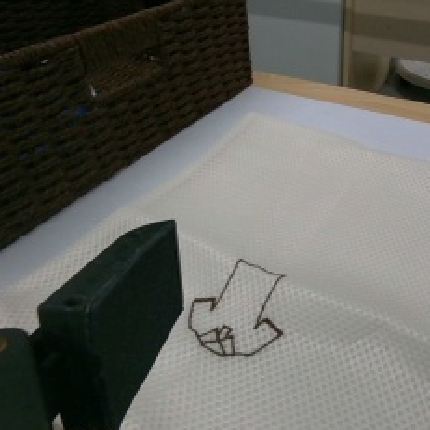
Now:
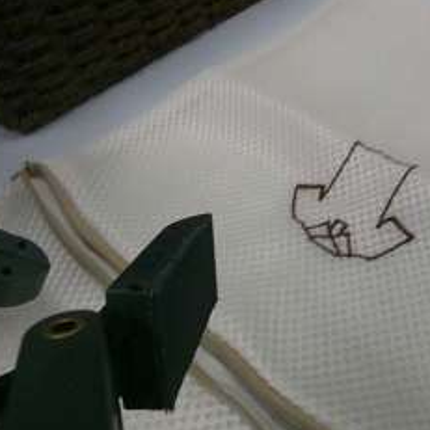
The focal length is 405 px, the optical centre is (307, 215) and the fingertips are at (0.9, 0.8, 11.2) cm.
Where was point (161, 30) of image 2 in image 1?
[82, 175]
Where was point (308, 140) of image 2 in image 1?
[202, 261]
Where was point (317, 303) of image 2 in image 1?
[205, 397]
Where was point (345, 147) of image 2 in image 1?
[231, 265]
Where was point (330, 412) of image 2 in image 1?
out of view
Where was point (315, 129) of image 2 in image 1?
[207, 251]
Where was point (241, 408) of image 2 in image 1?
out of view
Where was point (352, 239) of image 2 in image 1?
[235, 340]
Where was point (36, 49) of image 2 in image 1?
out of view
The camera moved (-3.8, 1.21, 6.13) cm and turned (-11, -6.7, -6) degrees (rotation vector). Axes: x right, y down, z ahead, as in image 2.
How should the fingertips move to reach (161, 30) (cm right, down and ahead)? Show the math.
In image 1: (82, 175)
Lens distortion: small
Without the rotation = (82, 175) rotated by (11, 6.7, 6) degrees = (142, 78)
Parallax in y = 78 − 30 = 48 px
Pixels from centre = 78 − 215 = -137 px
Depth = (focal length × move down − pixels from centre × move ahead) / parallax = (405 × 1.21 − (-137) × 6.13) / 48 = (490.05 − (-839.81)) / 48 = 1329.86 / 48 = 27.7 cm
Right of the camera = (x − centre x) × depth / focal length = (161 − 307) × 27.7 / 405 = -10.0 cm
Down from the camera = (y − centre y) × depth / focal length = (30 − 215) × 27.7 / 405 = -12.7 cm
Offset = (right, down, depth) − fingertips = (-10.0, -12.7, 27.7) − (0.9, 0.8, 11.2) = (-10.9, -13.5, 16.5) cm
Between the fingers? no
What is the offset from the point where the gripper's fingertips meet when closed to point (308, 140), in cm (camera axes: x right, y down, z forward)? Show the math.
In image 1: (202, 261)
Lens distortion: small
Without the rotation = (202, 261) rotated by (11, 6.7, 6) degrees = (251, 174)
Parallax in x = 251 − 308 = -57 px
Pixels from centre = 251 − 307 = -56 px
Depth = (focal length × move right − pixels from centre × move ahead) / parallax = (405 × (-3.8) − (-56) × 6.13) / (-57) = (-1539 − (-343.28)) / (-57) = -1195.72 / (-57) = 21.0 cm
Right of the camera = (x − centre x) × depth / focal length = (308 − 307) × 21.0 / 405 = 0.1 cm
Down from the camera = (y − centre y) × depth / focal length = (140 − 215) × 21.0 / 405 = -3.9 cm
Offset = (right, down, depth) − fingertips = (0.1, -3.9, 21.0) − (0.9, 0.8, 11.2) = (-0.8, -4.7, 9.8) cm
Between the fingers? no
